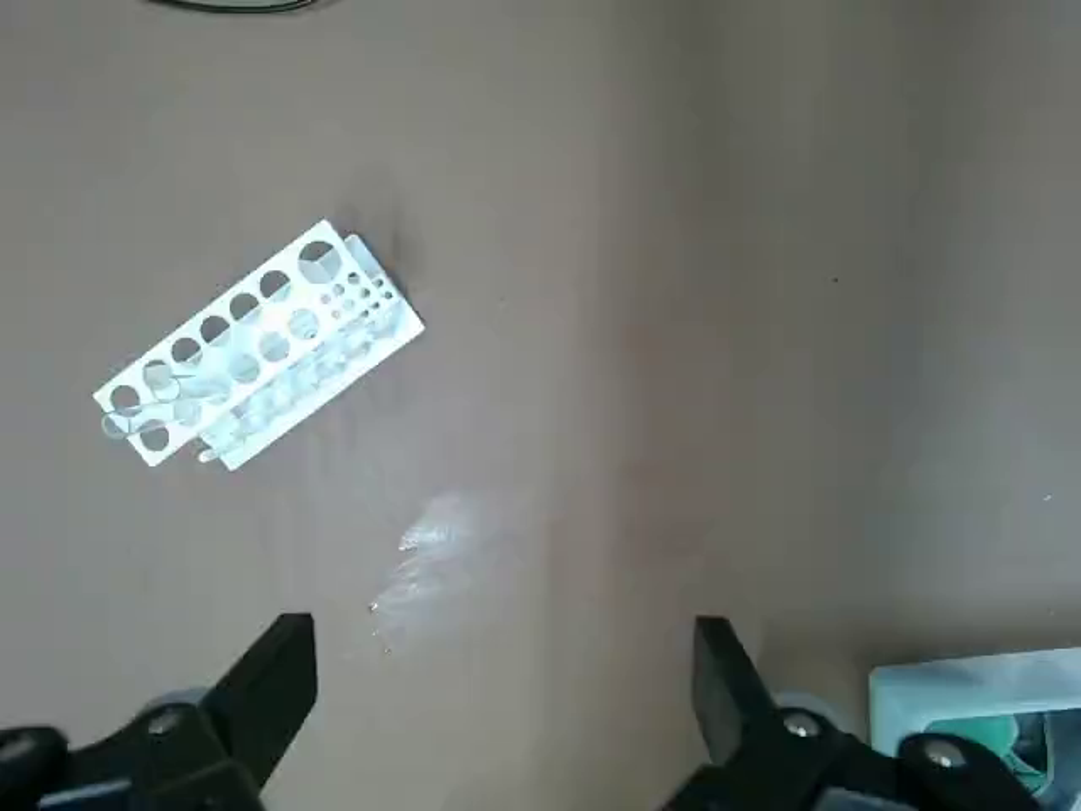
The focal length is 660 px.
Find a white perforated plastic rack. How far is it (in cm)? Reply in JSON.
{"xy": [306, 325], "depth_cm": 48.0}
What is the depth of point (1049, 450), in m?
0.60
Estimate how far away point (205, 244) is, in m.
0.56
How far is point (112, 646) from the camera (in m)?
0.62
